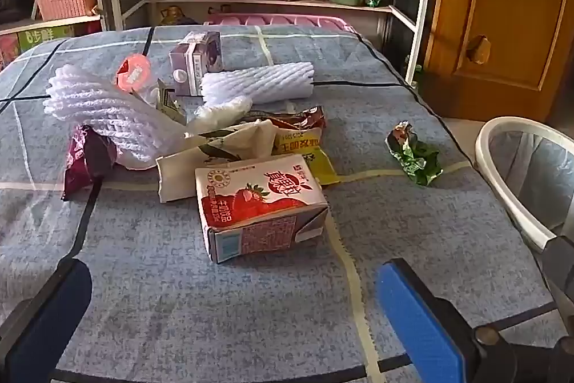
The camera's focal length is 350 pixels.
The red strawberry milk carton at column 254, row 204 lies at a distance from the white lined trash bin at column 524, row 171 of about 0.41m.
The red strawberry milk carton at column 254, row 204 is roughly 0.07m across.
